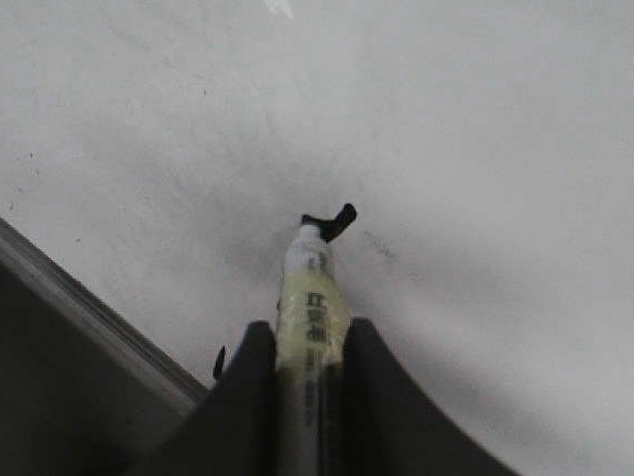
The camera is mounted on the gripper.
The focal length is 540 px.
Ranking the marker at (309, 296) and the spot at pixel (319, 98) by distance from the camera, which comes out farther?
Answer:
The spot at pixel (319, 98).
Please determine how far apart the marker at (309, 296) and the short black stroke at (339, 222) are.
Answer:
7.6 cm.
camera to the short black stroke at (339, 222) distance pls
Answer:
19.1 cm.
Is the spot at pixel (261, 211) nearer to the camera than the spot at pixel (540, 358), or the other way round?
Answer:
The spot at pixel (540, 358).
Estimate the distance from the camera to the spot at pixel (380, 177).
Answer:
17.9 cm.
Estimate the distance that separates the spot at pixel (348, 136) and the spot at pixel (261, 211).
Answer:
4.6 cm.
